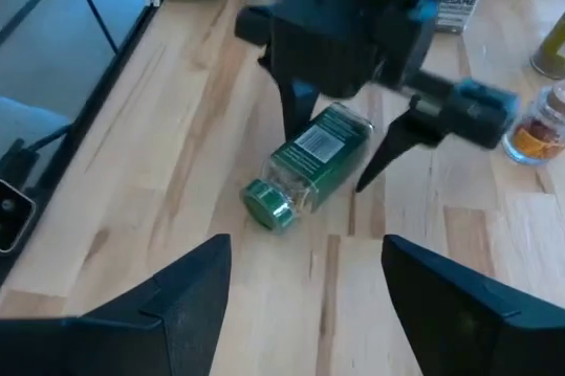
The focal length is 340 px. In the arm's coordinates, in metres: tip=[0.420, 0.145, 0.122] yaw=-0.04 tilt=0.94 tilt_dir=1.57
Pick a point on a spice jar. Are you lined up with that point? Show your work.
Spice jar: pixel (562, 110)
Going straight down, the gripper lands at: (304, 329)
Offset right in the image ~ 0.190 m
Offset up in the image ~ 0.136 m
Image right, in the arm's axes = (cos(yaw), sin(yaw)) = (cos(-0.04), sin(-0.04)) = (0.999, -0.040)
Image up, in the arm's axes = (-sin(yaw), cos(yaw)) = (0.040, 0.999)
Move = offset right * image right + offset up * image up = 0.190 * (0.999, -0.040) + 0.136 * (0.040, 0.999) = (0.195, 0.128) m
Goal = tip + move = (0.420, 0.145) + (0.195, 0.128) = (0.615, 0.273) m
Distance to move = sqrt(0.195**2 + 0.128**2) = 0.233 m
Lined up (within 0.02 m)? 0.233 >= 0.02, so no
